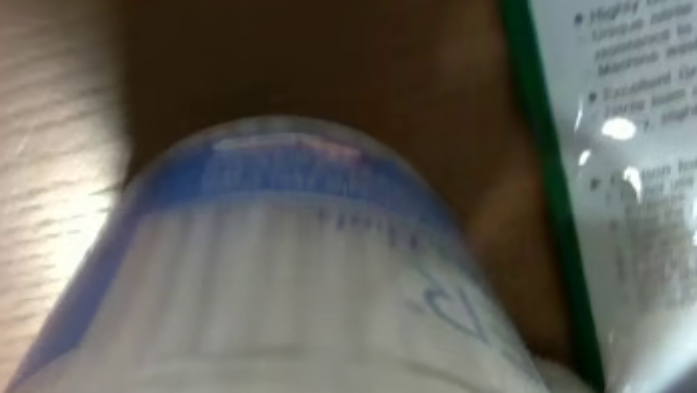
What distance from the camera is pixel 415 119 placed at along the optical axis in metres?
0.139

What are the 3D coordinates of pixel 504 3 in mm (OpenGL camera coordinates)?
(28, 36, -130)

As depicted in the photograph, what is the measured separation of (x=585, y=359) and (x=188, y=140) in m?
0.107

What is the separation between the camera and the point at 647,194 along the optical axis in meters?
0.138

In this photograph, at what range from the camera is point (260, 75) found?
13.0 cm

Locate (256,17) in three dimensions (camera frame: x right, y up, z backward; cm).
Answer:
(-1.8, 3.4, -12.5)

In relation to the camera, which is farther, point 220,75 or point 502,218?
point 502,218

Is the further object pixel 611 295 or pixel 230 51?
pixel 611 295

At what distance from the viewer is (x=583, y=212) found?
0.467 ft

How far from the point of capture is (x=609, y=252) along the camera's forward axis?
146 millimetres

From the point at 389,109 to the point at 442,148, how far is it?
0.015 meters

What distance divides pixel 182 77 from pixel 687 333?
0.123 m

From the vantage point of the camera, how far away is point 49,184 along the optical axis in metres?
0.133

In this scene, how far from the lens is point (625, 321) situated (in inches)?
6.01

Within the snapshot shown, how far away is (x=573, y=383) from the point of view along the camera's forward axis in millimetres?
162

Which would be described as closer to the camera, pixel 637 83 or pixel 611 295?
pixel 637 83

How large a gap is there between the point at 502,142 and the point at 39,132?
0.096 meters

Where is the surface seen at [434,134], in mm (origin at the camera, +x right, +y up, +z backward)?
(17, 13, -141)

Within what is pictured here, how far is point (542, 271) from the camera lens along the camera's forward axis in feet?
0.528

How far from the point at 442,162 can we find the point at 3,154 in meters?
0.092
